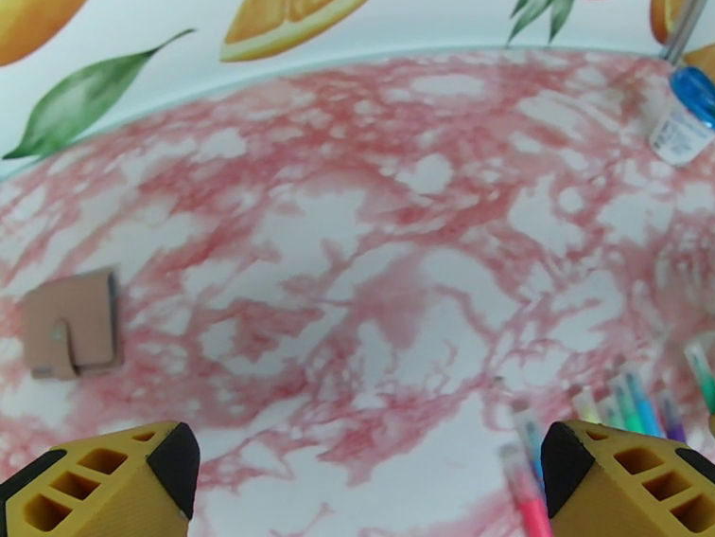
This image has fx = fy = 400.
(1) Exercise: find the lateral displacement from the fingertips to the green pen @ (694, 353). Round it.
Solution: Right 30 cm
(2) How far do the fingertips need to slide left or right to match up with the brown wallet @ (69, 315)? Round it.
Solution: Left 24 cm
(3) Determine the axial distance between the fingertips and the green pen @ (694, 353). Round it.
Solution: Approx. 13 cm
(4) How far past the fingertips, in the pointing direction, is the brown wallet @ (69, 315)? Round it.
Solution: Approx. 13 cm
